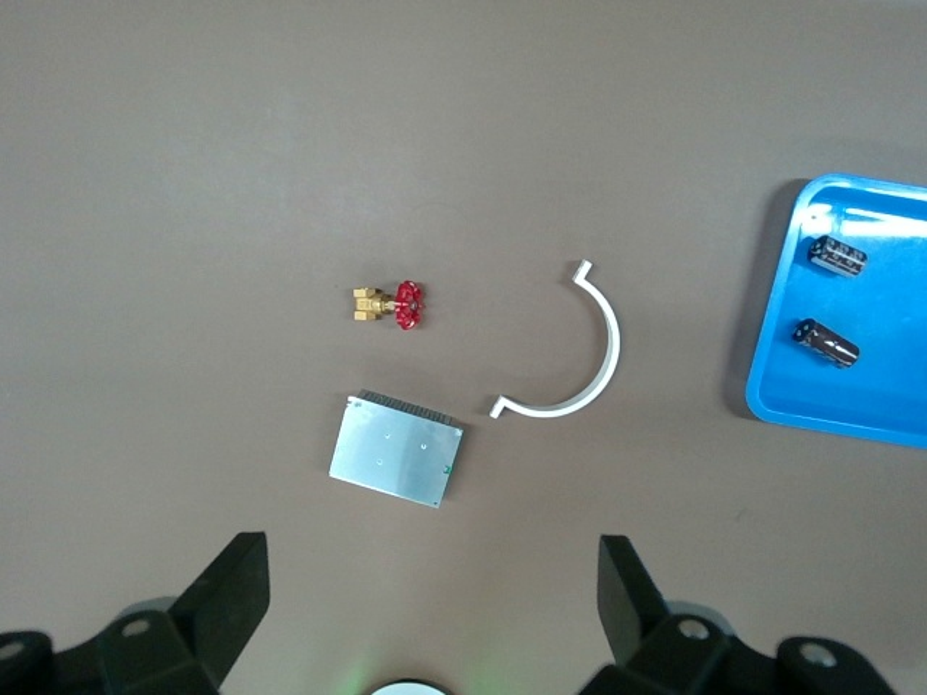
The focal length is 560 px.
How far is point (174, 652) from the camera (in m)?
0.100
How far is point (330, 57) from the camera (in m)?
0.583
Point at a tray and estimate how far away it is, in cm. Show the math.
Pixel: (887, 378)
Endpoints: (832, 432), (873, 178)
Apparent size = √((873 - 832)² + (432 - 178)²) = 257 px
True size ≈ 26.6 cm
Depth = focal length · true size / apparent size = 560 · 26.6 / 257 = 58.0 cm
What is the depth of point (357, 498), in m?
0.674
